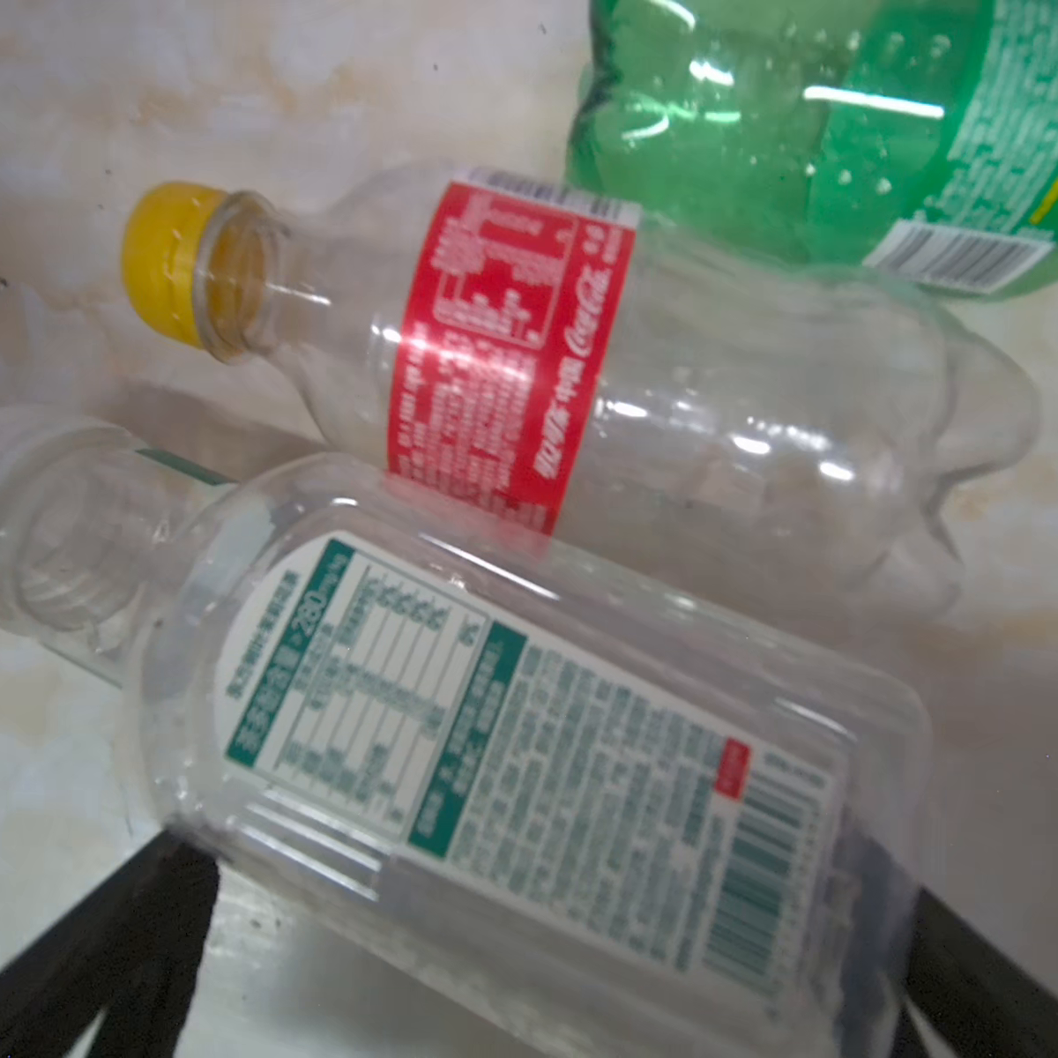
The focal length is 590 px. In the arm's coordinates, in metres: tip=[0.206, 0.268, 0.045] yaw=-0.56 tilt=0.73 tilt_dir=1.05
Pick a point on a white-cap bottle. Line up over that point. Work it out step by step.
White-cap bottle: at (502, 733)
Spot straight below the gripper: (492, 840)
Offset right in the image ≈ 0.002 m
Offset up in the image ≈ 0.017 m
Image right, in the arm's axes = (cos(yaw), sin(yaw)) = (cos(-0.56), sin(-0.56)) = (0.847, -0.531)
Image up, in the arm's axes = (-sin(yaw), cos(yaw)) = (0.531, 0.847)
Move = offset right × image right + offset up × image up = 0.002 × (0.847, -0.531) + 0.017 × (0.531, 0.847) = (0.011, 0.013) m
New position = tip + move = (0.206, 0.268) + (0.011, 0.013) = (0.217, 0.281) m
Distance to move = √(0.011² + 0.013²) = 0.017 m
Lined up before moving (within 0.02 m)? 0.017 < 0.02, so yes
